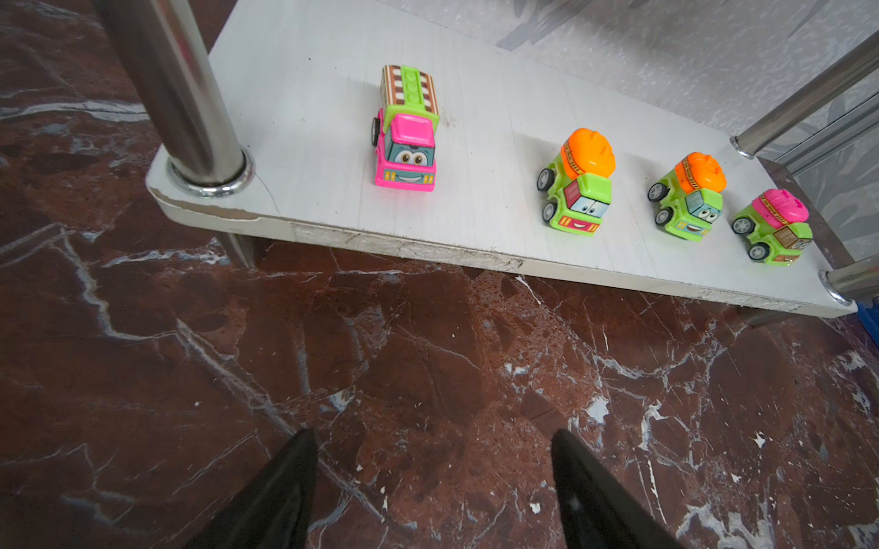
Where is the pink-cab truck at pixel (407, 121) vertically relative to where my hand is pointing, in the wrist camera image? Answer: Up by 3.3 in.
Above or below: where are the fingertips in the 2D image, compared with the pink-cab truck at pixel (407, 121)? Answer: Below.
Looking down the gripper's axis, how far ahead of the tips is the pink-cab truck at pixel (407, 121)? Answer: 3.6 in.
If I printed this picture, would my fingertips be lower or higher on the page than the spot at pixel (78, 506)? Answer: Higher.
